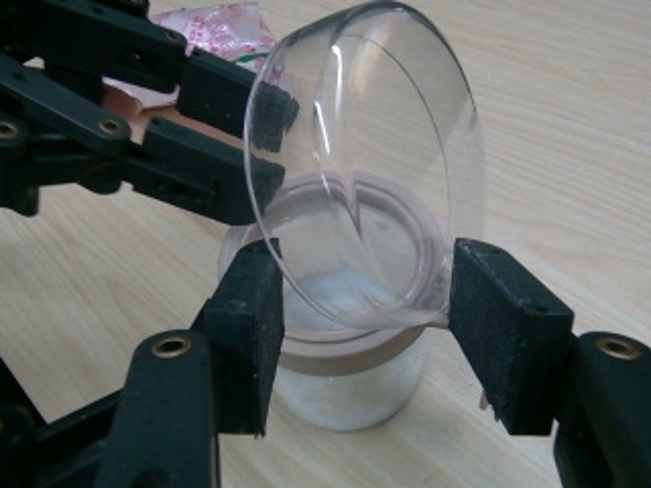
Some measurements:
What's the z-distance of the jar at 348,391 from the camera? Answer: 17.3 centimeters from the camera.
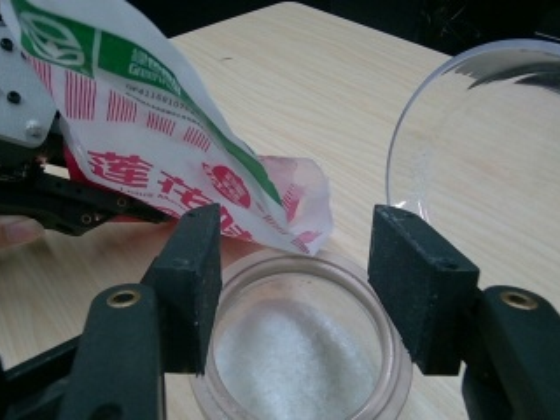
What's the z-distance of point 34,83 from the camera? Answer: 15.6 centimeters from the camera.
